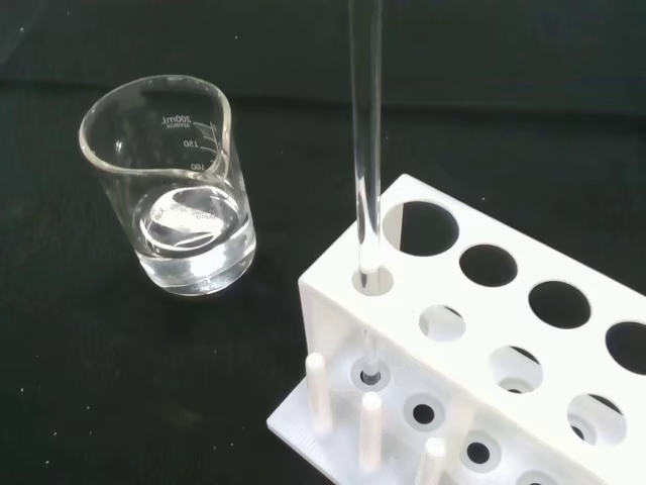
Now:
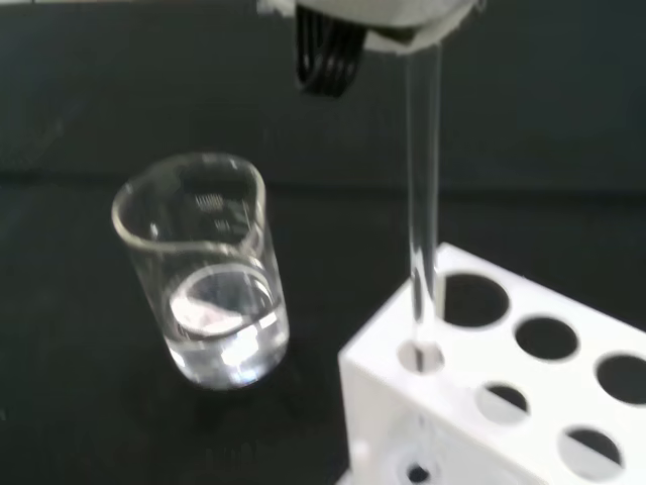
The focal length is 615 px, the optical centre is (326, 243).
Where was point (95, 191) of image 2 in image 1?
[61, 96]
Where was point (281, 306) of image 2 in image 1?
[248, 222]
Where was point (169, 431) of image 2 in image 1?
[143, 337]
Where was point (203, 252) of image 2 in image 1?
[171, 177]
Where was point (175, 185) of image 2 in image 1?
[140, 102]
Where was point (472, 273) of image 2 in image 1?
[427, 201]
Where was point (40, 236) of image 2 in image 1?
[8, 144]
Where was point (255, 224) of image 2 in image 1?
[222, 151]
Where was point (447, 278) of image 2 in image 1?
[404, 204]
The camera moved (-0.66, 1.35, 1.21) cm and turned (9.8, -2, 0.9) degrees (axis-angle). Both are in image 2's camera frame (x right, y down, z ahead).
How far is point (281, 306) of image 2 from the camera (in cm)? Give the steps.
Match in image 1: (248, 222)
Lens distortion: small
Corrected for the turn = (248, 222) rotated by (-9.8, 2, -0.9) degrees = (270, 329)
Shift in y = 329 - 306 = 23 px
Pixels from centre = 329 - 243 = 86 px
Depth = (focal length × move down - pixels from centre × move ahead) / shift = (615 × 1.35 - 86 × 1.21) / 23 = (830.25 - 104.06) / 23 = 726.19 / 23 = 31.6 cm
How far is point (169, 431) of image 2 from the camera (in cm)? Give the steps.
Match in image 1: (143, 337)
Lens distortion: small
Corrected for the turn = (143, 337) rotated by (-9.8, 2, -0.9) degrees = (161, 450)
Shift in y = 450 - 431 = 19 px
Pixels from centre = 450 - 243 = 207 px
Depth = (focal length × move down - pixels from centre × move ahead) / shift = (615 × 1.35 - 207 × 1.21) / 19 = (830.25 - 250.47) / 19 = 579.78 / 19 = 30.5 cm
